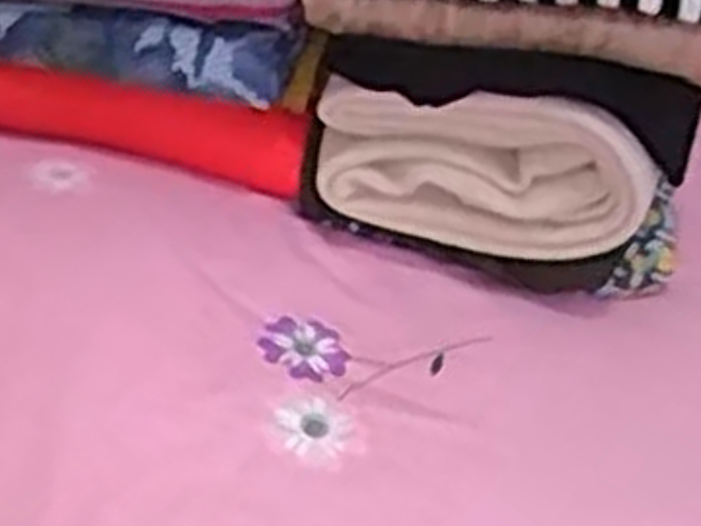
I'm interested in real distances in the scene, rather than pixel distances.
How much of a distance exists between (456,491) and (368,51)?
0.23 m

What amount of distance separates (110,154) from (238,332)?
146 mm

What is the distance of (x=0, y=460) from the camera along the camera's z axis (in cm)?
62.3

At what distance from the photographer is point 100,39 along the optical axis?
2.426ft

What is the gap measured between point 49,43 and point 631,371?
35.9cm

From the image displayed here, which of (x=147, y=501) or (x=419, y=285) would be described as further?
(x=419, y=285)

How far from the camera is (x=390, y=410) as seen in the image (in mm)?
693

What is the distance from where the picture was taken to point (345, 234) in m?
0.78

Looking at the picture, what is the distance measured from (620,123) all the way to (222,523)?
0.899 feet

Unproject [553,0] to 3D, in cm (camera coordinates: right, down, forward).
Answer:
(10.0, -12.9, 67.9)

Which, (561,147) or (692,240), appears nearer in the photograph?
(561,147)

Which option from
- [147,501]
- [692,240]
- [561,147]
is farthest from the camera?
[692,240]

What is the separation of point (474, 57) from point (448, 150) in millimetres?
50

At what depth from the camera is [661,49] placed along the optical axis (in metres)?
0.68

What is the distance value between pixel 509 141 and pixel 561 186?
35mm

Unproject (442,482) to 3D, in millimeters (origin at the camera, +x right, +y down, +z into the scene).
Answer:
(44, 106, 667)

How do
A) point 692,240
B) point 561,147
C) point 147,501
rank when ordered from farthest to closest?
1. point 692,240
2. point 561,147
3. point 147,501

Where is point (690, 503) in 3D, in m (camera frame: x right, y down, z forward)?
(0.161, 0.114, 0.663)

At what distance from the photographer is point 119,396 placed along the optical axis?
664 mm

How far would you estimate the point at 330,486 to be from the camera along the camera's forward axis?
657 mm

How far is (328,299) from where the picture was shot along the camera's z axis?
0.73 meters

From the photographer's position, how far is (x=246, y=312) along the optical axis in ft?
2.35

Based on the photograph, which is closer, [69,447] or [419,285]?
[69,447]
